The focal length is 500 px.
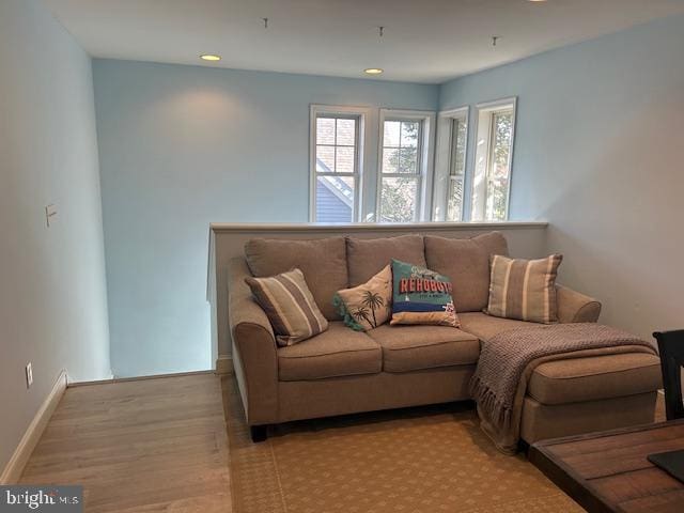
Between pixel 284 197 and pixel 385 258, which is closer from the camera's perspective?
pixel 385 258

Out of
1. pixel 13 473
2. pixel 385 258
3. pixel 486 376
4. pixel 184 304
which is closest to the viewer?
pixel 13 473

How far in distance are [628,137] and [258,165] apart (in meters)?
3.44

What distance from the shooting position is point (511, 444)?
8.14ft

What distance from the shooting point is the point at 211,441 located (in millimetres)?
2541

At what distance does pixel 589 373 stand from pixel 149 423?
7.40 feet

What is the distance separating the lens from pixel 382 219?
6066 millimetres

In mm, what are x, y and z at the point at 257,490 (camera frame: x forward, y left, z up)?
(2178, 369, -1013)

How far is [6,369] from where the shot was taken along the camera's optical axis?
2.21 meters

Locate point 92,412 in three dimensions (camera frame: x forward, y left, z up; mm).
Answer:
(2797, 1391, -867)

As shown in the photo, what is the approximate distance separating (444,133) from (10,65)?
443 centimetres

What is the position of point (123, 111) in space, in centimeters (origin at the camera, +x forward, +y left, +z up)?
(484, 211, 140)

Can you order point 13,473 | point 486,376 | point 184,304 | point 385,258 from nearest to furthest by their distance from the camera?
point 13,473, point 486,376, point 385,258, point 184,304

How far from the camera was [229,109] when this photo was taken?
203 inches

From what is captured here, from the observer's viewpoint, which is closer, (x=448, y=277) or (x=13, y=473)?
(x=13, y=473)

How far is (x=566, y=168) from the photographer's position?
12.7 feet

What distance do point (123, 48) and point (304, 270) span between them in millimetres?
2751

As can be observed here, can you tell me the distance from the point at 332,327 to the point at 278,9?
77.1 inches

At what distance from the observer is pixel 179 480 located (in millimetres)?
2221

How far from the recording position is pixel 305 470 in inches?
91.5

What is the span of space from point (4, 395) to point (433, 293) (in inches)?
86.9

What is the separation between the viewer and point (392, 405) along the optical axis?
2750mm

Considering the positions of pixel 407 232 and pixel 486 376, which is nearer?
pixel 486 376
